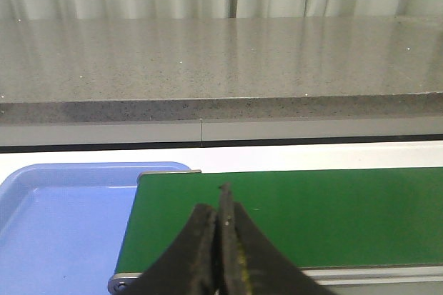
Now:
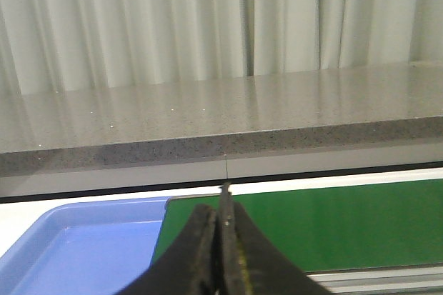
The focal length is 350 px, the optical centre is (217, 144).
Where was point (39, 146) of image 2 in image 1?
[1, 97]
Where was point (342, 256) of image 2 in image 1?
[305, 251]
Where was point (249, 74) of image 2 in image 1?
[230, 15]
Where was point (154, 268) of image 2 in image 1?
on the gripper
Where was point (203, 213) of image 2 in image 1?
on the gripper
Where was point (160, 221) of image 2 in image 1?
[132, 188]
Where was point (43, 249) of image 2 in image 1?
[11, 213]
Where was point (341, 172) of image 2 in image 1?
[314, 141]
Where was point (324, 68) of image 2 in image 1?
[309, 15]
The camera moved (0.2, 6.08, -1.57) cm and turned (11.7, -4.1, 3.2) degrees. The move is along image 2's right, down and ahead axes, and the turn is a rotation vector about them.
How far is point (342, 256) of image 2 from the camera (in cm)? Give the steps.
In image 1: (305, 251)
Lens distortion: small
Corrected for the turn = (305, 251) rotated by (-11.7, 4.1, -3.2) degrees = (350, 333)
Parallax in y = 333 - 256 = 77 px
Pixels from centre = 333 - 144 = 189 px
Depth = (focal length * move down - pixels from centre * move ahead) / parallax = (350 * 6.08 - 189 * (-1.57)) / 77 = (2128 - (-296.73)) / 77 = 2424.73 / 77 = 31.5 cm
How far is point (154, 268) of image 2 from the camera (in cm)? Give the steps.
In image 1: it moves with the camera, so can't triangulate
Depth: about 7.8 cm
